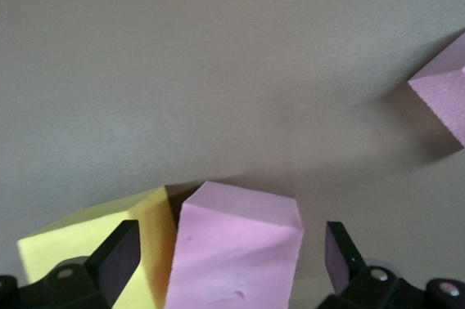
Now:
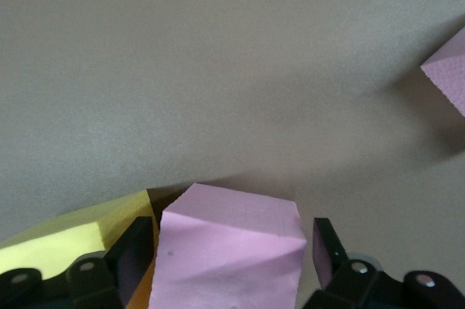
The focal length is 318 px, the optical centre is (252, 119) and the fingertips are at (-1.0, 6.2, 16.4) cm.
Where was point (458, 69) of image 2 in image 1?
[438, 85]
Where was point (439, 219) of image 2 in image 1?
[423, 217]
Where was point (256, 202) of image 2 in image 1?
[261, 198]
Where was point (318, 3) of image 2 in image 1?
[318, 24]
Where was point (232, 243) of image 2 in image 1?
[240, 231]
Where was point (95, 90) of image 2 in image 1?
[120, 97]
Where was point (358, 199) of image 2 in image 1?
[352, 198]
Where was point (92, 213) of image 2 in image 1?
[116, 206]
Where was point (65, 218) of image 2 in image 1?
[91, 210]
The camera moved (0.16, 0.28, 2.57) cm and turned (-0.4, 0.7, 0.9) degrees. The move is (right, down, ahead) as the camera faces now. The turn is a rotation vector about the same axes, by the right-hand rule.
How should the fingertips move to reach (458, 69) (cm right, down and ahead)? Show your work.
In image 1: (438, 85)
Lens distortion: small
Without the rotation = (438, 85) rotated by (0.4, -0.7, -0.9) degrees = (432, 80)
Shift in x = 432 - 458 = -26 px
Pixels from centre = 432 - 252 = 180 px
Depth = (focal length * move right - pixels from centre * move ahead) / shift = (318 * 0.16 - 180 * 2.57) / (-26) = (50.88 - 462.6) / (-26) = -411.72 / (-26) = 15.8 cm
Right of the camera: about 10.4 cm
Down from the camera: about -2.5 cm
Offset = (right, down, depth) - fingertips = (10.4, -2.5, 15.8) - (-1.0, 6.2, 16.4) = (11.4, -8.7, -0.6) cm
Between the fingers? no
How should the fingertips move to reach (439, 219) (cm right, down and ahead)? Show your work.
In image 1: (423, 217)
Lens distortion: small
Without the rotation = (423, 217) rotated by (0.4, -0.7, -0.9) degrees = (419, 211)
Shift in x = 419 - 439 = -20 px
Pixels from centre = 419 - 252 = 167 px
Depth = (focal length * move right - pixels from centre * move ahead) / shift = (318 * 0.16 - 167 * 2.57) / (-20) = (50.88 - 429.19) / (-20) = -378.31 / (-20) = 18.9 cm
Right of the camera = (x - centre x) * depth / focal length = (439 - 252) * 18.9 / 318 = 11.1 cm
Down from the camera = (y - centre y) * depth / focal length = (219 - 119) * 18.9 / 318 = 5.9 cm
Offset = (right, down, depth) - fingertips = (11.1, 5.9, 18.9) - (-1.0, 6.2, 16.4) = (12.1, -0.3, 2.5) cm
Between the fingers? no
